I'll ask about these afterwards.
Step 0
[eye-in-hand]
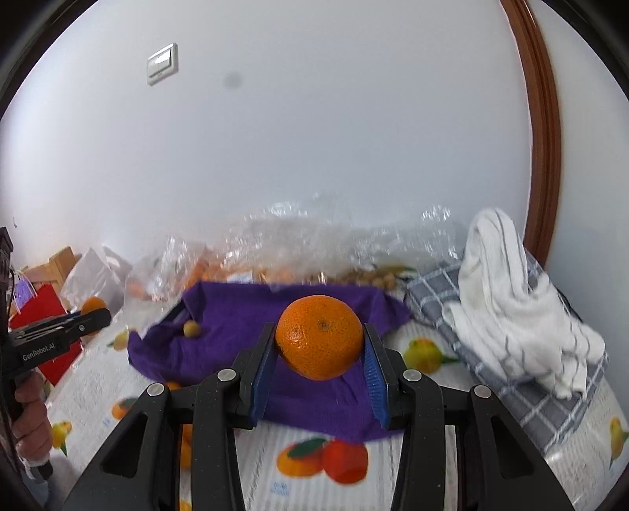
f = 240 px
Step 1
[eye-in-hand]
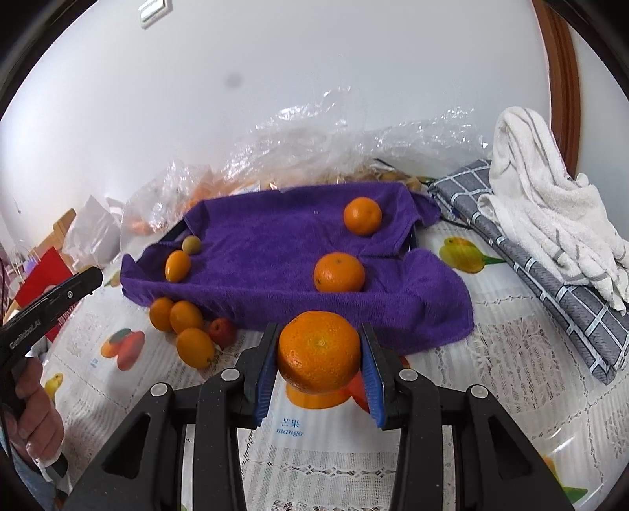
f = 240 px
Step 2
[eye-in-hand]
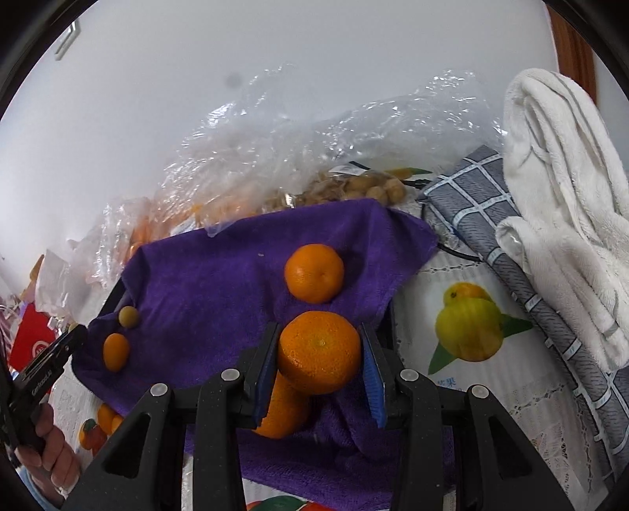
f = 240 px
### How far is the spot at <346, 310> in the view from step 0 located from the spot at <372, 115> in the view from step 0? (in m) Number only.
0.384

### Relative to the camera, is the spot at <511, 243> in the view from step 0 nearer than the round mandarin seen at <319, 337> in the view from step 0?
no

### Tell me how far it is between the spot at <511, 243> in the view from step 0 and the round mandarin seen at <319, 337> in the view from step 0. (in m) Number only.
0.269

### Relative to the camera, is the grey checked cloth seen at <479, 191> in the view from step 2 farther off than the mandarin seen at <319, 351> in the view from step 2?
yes

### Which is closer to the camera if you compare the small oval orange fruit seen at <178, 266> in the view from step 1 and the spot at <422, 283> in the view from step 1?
spot at <422, 283> in the view from step 1

